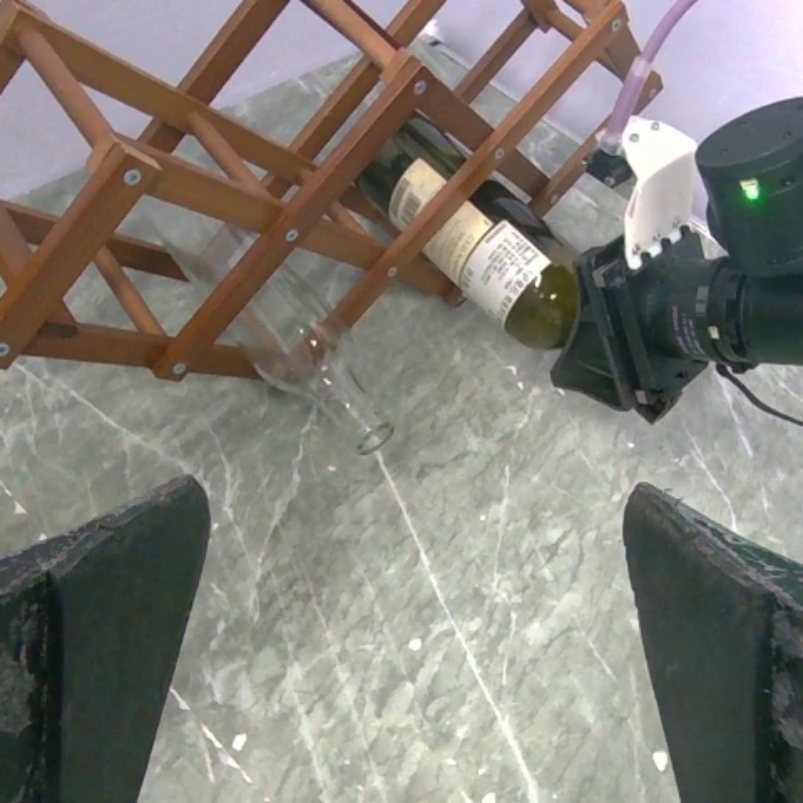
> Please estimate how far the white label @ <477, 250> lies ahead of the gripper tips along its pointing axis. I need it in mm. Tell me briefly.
Looks like 306 millimeters.
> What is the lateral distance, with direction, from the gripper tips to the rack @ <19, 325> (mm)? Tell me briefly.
Should be 189 millimeters left.
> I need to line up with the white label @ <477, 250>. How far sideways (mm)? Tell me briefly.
Best guess: 26 millimeters right.
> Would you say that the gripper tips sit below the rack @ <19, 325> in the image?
Yes.
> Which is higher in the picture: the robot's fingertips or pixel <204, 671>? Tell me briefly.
The robot's fingertips are higher in the picture.
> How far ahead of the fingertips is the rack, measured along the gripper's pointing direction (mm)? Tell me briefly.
Something like 153 millimeters.
